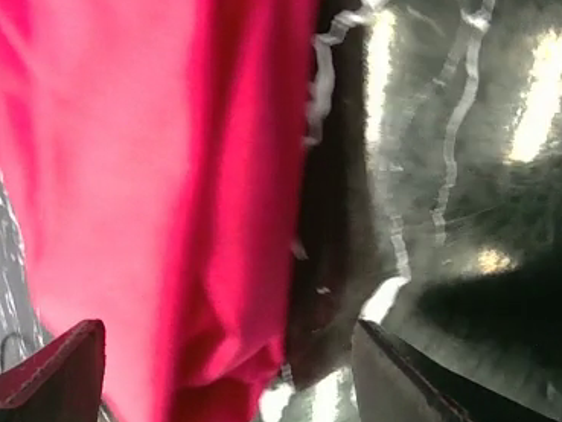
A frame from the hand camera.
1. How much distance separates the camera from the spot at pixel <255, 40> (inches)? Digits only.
5.5
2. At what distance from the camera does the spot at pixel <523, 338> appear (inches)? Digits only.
5.1
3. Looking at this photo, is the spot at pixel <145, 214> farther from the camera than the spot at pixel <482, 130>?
yes
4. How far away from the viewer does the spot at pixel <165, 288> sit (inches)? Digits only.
6.3
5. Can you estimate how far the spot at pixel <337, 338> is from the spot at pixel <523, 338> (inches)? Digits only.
2.3
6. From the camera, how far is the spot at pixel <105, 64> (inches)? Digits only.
6.3
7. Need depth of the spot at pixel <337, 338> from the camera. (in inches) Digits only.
6.9
